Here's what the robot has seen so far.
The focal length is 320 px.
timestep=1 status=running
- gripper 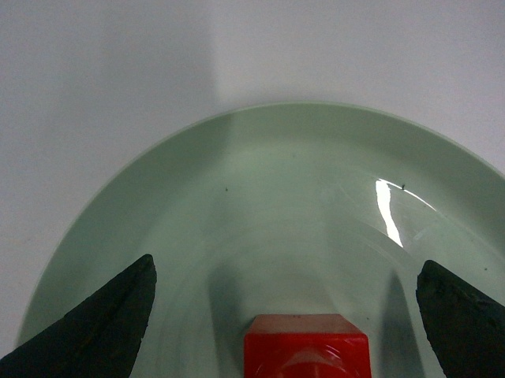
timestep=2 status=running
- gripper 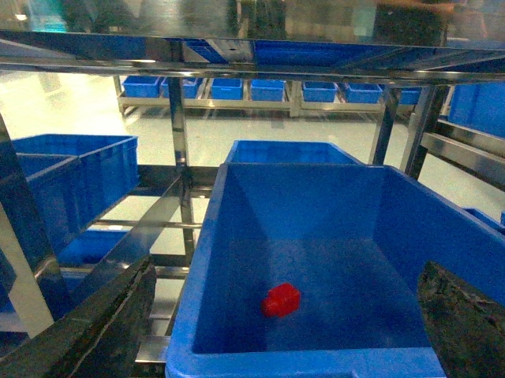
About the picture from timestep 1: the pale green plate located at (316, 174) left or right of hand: right
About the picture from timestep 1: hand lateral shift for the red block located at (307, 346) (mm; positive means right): 5
